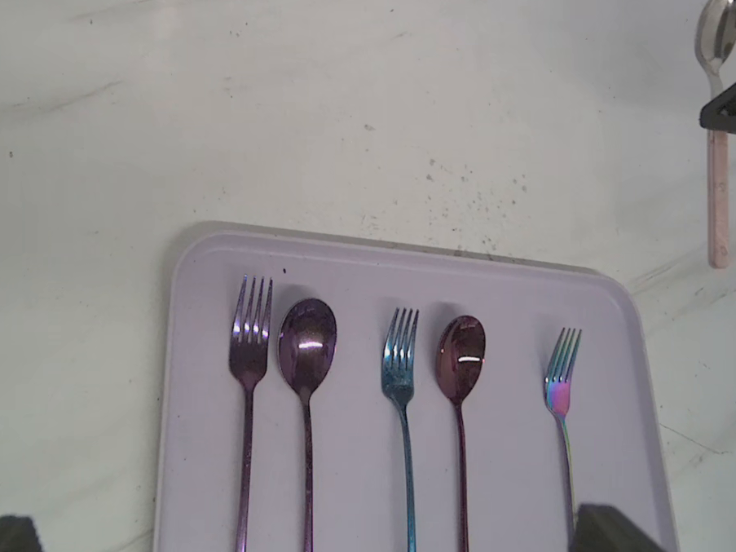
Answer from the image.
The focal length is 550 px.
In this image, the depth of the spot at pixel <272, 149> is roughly 0.367 metres.
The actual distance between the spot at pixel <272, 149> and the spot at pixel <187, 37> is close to 0.093 metres.
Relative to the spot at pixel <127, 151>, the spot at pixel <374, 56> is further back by 0.113 metres.
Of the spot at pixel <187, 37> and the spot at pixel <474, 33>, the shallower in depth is the spot at pixel <187, 37>.
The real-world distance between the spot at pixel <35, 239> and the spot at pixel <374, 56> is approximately 0.281 metres.
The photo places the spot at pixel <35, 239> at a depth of 0.280 metres.
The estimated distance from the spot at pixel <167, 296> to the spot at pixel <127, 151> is 0.088 metres.
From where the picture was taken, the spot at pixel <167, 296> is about 0.314 metres away.
